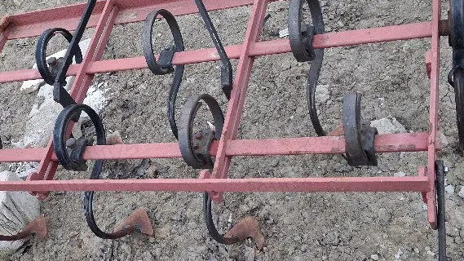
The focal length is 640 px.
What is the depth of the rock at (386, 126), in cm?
195.7
